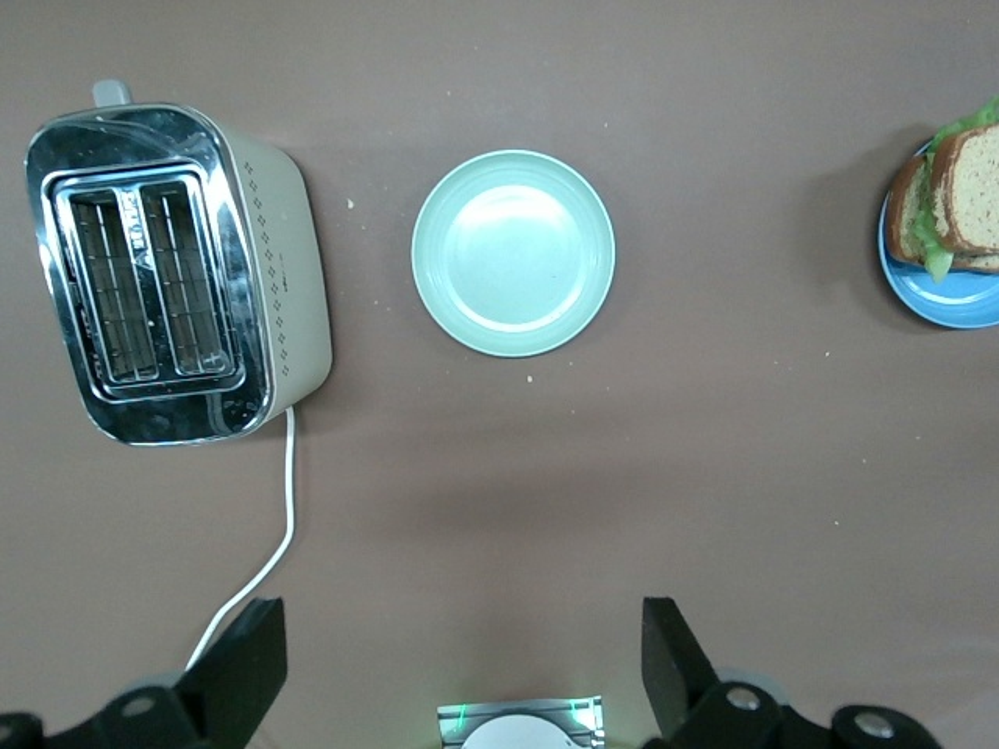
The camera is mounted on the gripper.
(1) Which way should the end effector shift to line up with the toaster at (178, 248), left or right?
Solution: Left
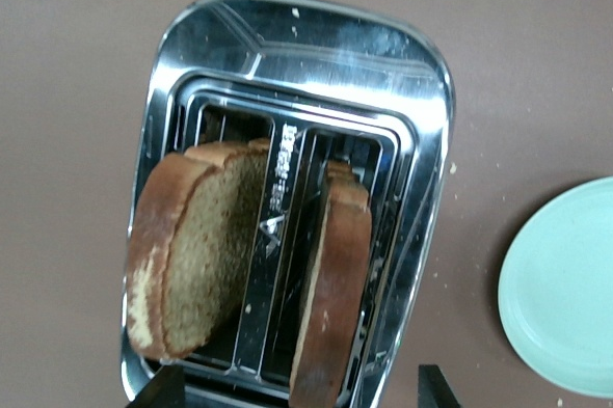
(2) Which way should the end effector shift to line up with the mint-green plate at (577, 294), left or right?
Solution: Right
